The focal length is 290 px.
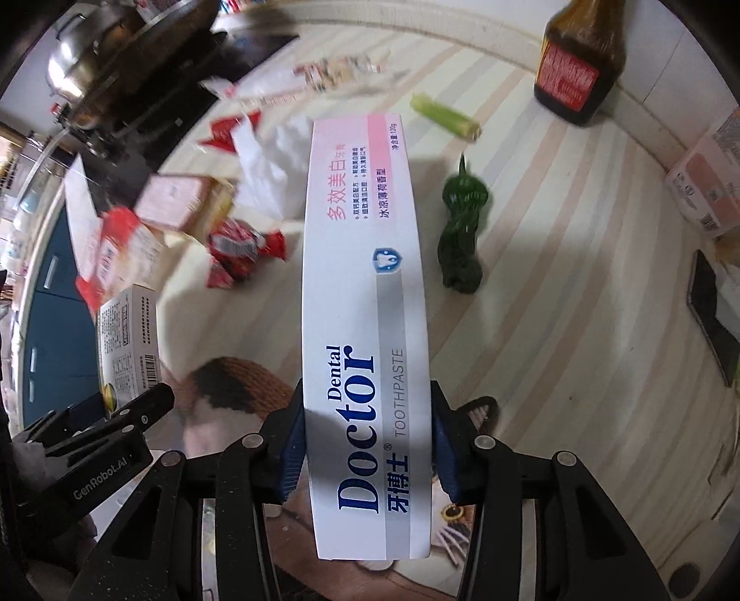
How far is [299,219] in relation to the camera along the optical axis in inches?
7.27

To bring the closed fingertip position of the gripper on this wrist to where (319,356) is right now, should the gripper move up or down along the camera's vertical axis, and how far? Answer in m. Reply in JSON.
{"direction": "up", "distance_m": 0.023}

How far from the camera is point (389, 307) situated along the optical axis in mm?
96

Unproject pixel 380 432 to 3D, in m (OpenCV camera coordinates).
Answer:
(0.004, 0.038, 0.088)

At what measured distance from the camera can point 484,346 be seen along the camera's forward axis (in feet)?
0.498

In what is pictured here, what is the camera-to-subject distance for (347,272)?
0.325 feet

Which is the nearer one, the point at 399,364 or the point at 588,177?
the point at 399,364

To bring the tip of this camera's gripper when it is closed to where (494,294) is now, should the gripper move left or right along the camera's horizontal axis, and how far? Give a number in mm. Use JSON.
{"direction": "right", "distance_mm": 71}

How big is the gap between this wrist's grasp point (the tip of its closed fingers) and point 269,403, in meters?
0.083

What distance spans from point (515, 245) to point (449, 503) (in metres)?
0.162

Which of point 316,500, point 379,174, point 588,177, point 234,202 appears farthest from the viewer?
point 234,202

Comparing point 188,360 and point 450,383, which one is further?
point 188,360

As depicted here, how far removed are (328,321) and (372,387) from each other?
26 millimetres

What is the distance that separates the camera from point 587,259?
14.2 centimetres

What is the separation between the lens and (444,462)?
7.5cm

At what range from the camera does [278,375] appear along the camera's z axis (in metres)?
0.173

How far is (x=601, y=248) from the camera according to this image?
14.0cm

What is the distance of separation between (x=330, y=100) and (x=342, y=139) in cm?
12.7

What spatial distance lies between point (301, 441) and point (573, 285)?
0.560 ft

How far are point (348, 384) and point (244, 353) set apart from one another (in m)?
0.115

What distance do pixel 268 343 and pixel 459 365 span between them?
0.386 feet

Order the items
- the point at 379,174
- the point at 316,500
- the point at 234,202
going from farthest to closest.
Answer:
the point at 234,202, the point at 379,174, the point at 316,500

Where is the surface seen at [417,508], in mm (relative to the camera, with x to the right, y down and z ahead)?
(17, 67, 81)

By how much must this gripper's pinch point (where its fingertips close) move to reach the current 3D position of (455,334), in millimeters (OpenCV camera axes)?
(48, -26, 26)

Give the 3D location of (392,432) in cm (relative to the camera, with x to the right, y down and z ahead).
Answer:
(0.8, 3.8, 8.8)

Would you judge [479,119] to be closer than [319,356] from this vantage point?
No

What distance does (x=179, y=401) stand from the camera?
0.187 m
